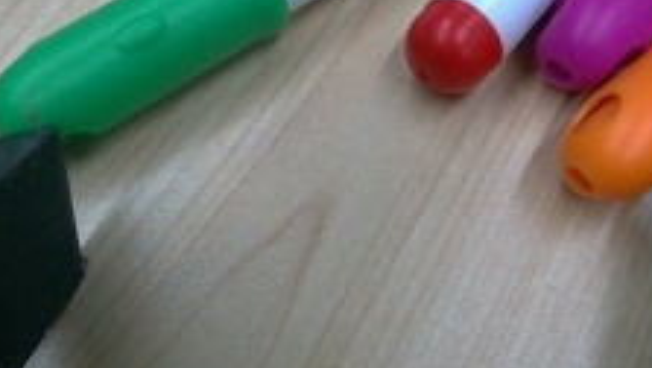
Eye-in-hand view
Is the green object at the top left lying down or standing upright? lying down
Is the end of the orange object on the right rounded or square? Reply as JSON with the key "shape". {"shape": "rounded"}
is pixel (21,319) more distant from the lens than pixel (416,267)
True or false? false
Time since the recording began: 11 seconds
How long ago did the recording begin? The recording began 11 seconds ago.
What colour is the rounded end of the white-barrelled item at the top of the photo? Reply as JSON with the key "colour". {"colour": "red"}
